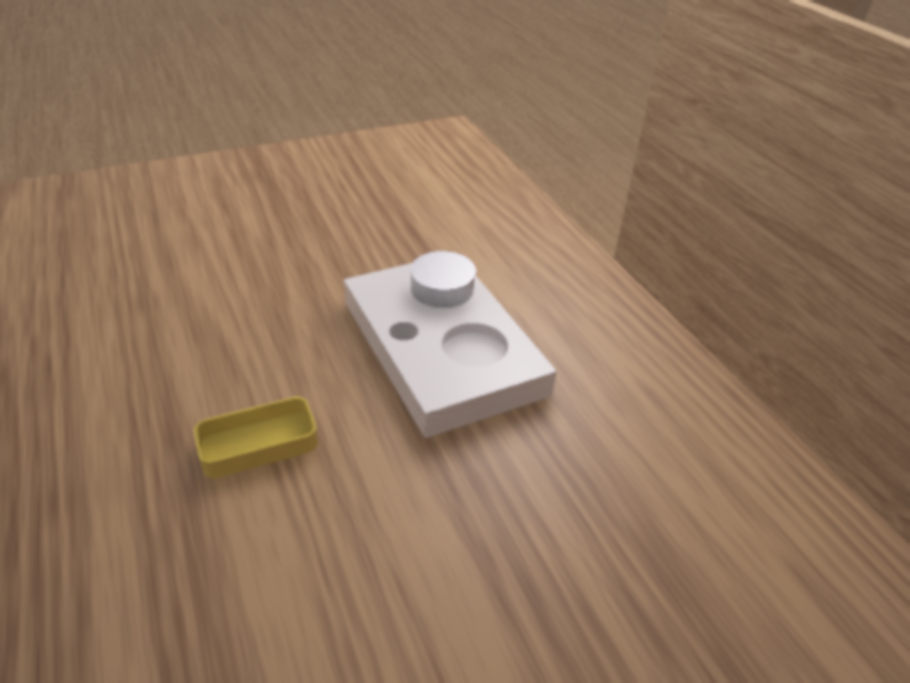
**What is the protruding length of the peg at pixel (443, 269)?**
19 mm

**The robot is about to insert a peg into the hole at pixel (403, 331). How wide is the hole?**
24 mm

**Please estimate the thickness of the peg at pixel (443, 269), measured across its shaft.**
54 mm

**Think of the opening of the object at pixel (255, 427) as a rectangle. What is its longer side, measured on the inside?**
75 mm

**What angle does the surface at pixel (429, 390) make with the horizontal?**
0°

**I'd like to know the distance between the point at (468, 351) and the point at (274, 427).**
158 mm

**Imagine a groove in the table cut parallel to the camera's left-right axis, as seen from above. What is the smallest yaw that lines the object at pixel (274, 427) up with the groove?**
23°

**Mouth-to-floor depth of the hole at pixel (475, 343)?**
10 mm

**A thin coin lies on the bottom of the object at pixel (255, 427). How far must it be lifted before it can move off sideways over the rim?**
15 mm

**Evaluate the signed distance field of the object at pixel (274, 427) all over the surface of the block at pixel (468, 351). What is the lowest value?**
69 mm

